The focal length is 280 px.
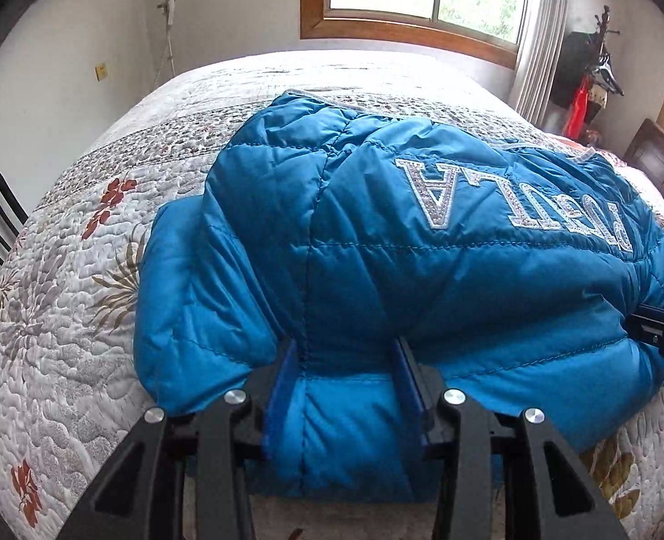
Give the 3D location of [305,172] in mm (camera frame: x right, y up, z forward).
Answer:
(-14, 50, 138)

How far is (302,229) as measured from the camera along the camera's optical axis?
0.127m

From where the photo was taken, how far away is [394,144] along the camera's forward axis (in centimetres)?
15.5

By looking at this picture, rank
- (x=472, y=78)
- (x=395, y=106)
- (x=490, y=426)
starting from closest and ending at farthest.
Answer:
(x=490, y=426) → (x=395, y=106) → (x=472, y=78)

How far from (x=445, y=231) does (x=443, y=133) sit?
0.320 ft

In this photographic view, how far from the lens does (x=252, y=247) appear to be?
13.1 centimetres

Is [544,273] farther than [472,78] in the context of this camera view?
No

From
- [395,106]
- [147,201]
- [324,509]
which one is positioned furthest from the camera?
[395,106]

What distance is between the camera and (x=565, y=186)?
151 millimetres

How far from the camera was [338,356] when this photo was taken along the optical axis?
0.119 meters

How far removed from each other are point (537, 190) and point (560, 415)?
13.9 centimetres

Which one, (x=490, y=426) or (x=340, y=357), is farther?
(x=340, y=357)

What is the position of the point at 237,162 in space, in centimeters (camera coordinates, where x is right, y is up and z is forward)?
(-5.5, 6.2, 14.6)

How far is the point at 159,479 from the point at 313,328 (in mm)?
88

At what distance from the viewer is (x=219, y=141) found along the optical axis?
0.974 feet

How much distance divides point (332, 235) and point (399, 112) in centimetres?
30.9

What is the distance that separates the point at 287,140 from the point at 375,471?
0.176 metres

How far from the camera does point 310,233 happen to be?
0.126 metres

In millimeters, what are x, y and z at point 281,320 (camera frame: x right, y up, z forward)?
(-23, -22, 122)

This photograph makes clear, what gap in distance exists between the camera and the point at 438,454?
6.0 centimetres

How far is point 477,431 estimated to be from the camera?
0.188ft

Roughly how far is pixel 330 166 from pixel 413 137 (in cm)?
6.6
